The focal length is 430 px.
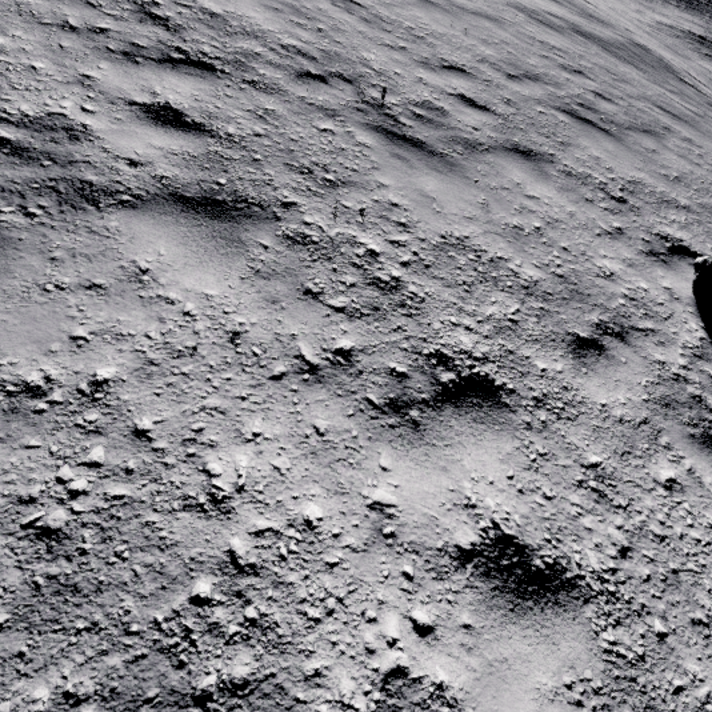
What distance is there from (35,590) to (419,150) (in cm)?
464

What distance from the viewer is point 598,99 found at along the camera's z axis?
7.71 metres

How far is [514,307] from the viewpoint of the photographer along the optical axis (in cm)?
349

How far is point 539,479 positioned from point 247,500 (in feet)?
5.53

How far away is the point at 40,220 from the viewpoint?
8.28 ft

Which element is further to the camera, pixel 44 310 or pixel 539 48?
pixel 539 48

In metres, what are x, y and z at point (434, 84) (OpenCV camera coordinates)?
(1.07, -3.75, 5.70)

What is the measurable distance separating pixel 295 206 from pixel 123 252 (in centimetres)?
135

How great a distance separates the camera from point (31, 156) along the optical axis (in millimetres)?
2782

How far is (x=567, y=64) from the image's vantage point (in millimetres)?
8550

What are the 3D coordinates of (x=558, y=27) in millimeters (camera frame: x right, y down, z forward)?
(5166, -8416, 10493)

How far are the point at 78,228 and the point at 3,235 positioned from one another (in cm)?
37

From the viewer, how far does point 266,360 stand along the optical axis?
8.11 ft

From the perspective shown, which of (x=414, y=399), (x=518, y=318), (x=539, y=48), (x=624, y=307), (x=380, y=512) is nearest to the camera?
(x=380, y=512)

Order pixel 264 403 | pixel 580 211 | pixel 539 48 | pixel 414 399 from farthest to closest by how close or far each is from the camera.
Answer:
1. pixel 539 48
2. pixel 580 211
3. pixel 414 399
4. pixel 264 403

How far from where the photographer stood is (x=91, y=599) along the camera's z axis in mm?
1642

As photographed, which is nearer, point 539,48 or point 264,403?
point 264,403

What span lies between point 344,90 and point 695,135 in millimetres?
8213

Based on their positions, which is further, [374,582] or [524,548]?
[524,548]

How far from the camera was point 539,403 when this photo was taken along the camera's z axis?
2937mm

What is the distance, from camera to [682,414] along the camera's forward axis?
3.32 m

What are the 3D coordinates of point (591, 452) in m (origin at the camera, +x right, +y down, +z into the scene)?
(1.53, 0.62, 2.82)

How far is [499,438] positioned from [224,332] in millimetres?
1779
